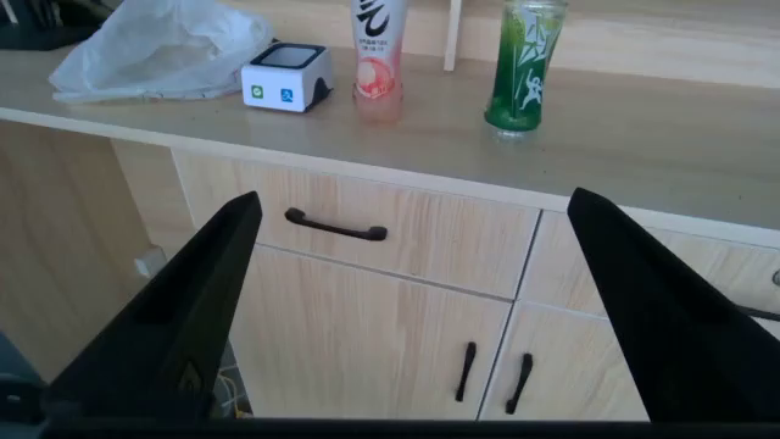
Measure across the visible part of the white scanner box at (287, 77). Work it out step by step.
Physical size ~ 13.0 cm
Edge pixels: (241, 77), (332, 77)
Size in the image = 332 - 241 = 91 px
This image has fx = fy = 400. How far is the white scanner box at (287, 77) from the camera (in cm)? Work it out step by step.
Depth = focal length * physical size / size in the image = 400 * 13.0 / 91 = 57.1 cm
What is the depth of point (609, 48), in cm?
72.7
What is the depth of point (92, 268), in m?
1.245
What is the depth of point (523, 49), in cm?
42.3
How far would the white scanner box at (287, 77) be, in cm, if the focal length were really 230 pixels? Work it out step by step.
Depth = focal length * physical size / size in the image = 230 * 13.0 / 91 = 32.9 cm
